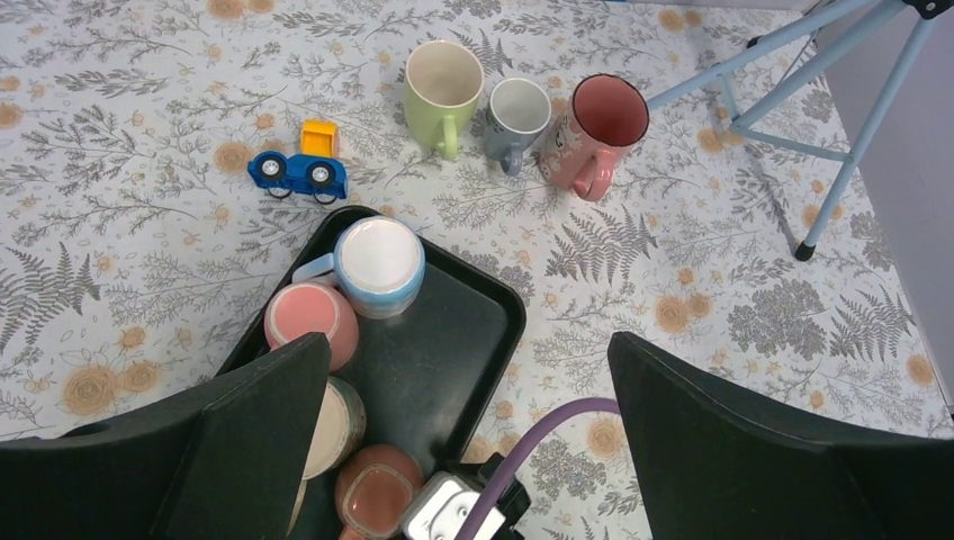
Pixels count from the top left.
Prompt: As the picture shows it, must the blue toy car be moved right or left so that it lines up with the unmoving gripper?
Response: right

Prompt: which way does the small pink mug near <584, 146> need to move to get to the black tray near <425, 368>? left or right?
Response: left

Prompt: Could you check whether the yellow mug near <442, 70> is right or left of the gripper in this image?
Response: left

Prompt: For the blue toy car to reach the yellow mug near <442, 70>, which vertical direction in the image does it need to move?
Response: up

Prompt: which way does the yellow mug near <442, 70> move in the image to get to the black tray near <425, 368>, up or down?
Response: down

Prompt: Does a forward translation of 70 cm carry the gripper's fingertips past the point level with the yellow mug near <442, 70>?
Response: Yep.

